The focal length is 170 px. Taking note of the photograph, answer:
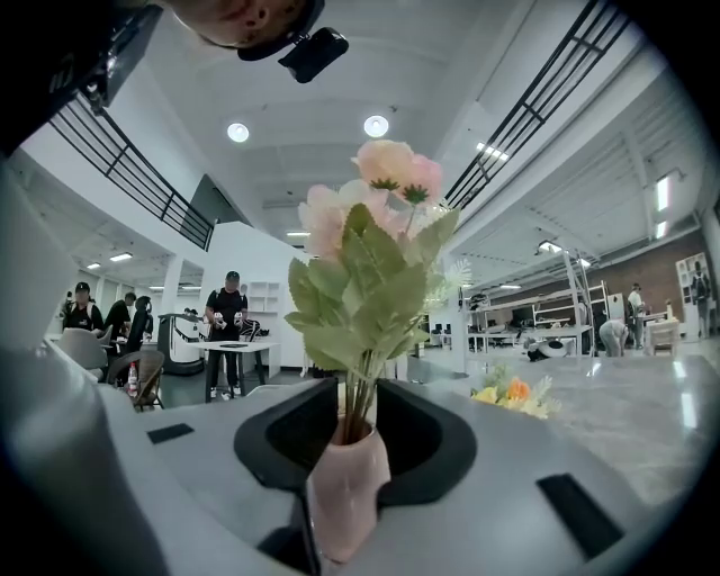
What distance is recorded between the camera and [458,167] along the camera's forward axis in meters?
3.028

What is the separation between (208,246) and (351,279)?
5.414m

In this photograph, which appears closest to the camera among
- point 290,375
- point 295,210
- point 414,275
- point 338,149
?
point 414,275

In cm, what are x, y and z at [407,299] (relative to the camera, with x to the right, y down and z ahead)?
(2.5, 0.3, 8.9)

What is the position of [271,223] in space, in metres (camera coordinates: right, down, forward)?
(-3.403, -2.700, 5.828)

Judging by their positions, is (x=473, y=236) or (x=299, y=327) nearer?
(x=299, y=327)

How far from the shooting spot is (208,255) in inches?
130.19

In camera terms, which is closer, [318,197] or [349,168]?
[318,197]

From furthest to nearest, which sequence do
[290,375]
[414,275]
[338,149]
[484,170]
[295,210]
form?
1. [295,210]
2. [338,149]
3. [290,375]
4. [484,170]
5. [414,275]

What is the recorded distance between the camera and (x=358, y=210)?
0.096m

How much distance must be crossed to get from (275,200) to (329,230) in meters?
6.742

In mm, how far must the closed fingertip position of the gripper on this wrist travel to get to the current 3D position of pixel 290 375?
3364

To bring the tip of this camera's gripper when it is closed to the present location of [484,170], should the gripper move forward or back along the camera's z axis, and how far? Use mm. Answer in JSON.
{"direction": "forward", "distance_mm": 1864}

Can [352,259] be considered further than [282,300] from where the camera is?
No

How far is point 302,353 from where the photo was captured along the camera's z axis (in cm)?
306.9

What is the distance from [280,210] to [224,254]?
3.168 m

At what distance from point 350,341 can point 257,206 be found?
7.037 metres

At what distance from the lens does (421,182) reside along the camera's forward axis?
95mm

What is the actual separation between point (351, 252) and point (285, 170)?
5669mm

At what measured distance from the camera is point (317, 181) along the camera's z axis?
4570mm

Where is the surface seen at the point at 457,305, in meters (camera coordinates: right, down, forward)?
(1.682, 0.204, 2.730)

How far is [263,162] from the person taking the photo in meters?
3.594

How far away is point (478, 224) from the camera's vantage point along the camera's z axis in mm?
2148

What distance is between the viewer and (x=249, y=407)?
0.056m

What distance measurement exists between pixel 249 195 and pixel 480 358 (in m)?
7.583

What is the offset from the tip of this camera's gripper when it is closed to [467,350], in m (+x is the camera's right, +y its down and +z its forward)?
(1.792, 0.895, 2.396)

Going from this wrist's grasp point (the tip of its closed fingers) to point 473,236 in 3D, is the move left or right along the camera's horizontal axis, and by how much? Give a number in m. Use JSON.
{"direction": "right", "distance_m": 1.850}
